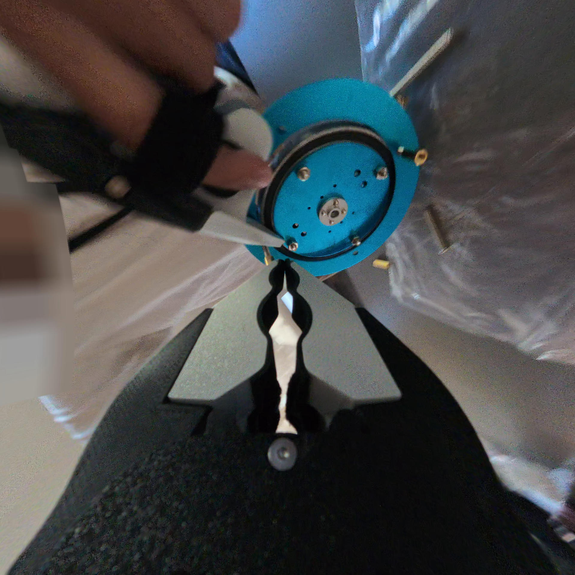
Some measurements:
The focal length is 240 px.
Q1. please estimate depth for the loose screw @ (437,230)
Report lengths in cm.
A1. around 18.0 centimetres

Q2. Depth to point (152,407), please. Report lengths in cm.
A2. around 6.2 centimetres

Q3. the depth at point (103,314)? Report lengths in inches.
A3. around 10.9 inches

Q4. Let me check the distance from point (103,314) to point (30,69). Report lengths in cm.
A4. around 26.7 centimetres

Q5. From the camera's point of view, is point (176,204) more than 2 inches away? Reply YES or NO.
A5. YES

